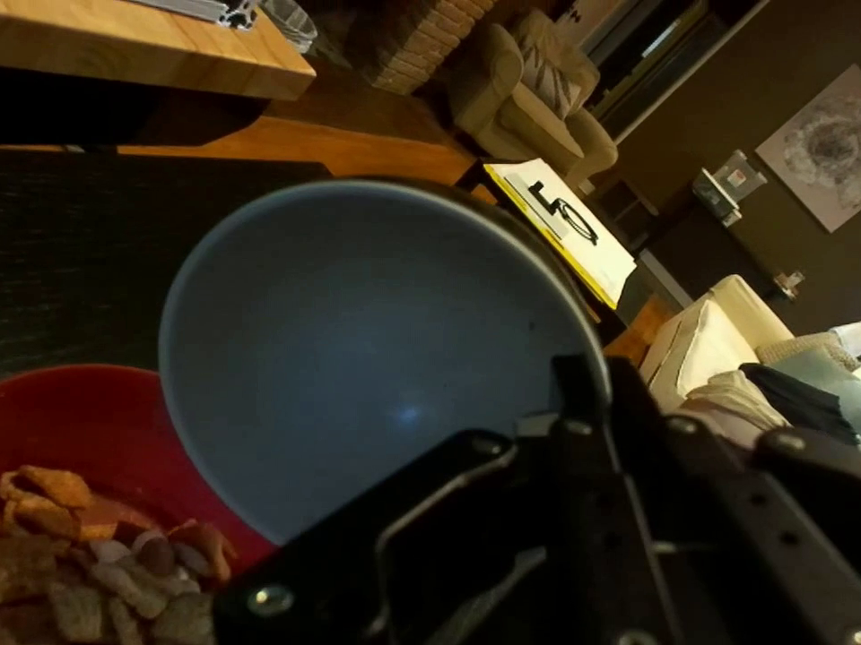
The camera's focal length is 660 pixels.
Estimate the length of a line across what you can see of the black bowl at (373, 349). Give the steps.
Physical size ~ 11.0 cm
Opposite edges: (168, 410), (548, 264)
Size in pixels = sqrt((548 - 168)**2 + (410 - 264)**2) = 407 px
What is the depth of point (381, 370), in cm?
20.2
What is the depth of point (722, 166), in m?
4.96
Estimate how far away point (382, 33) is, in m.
3.48
